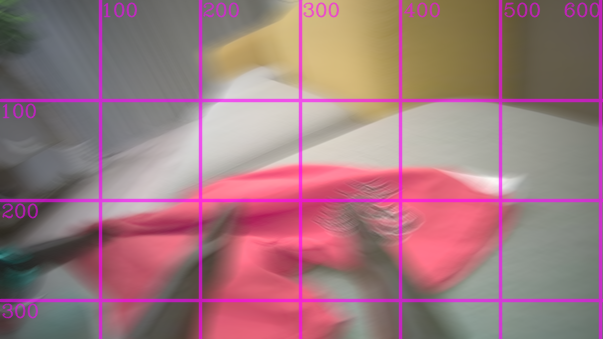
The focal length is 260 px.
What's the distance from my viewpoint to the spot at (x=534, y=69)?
573 millimetres, roughly.

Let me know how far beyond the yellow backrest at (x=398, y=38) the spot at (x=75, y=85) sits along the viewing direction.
Roughly 2575 millimetres farther from the camera.

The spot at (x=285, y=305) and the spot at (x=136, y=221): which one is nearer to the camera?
It's the spot at (x=285, y=305).

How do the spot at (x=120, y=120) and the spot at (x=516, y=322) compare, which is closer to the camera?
It looks like the spot at (x=516, y=322) is nearer.

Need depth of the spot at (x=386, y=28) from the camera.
Maybe 533 millimetres.

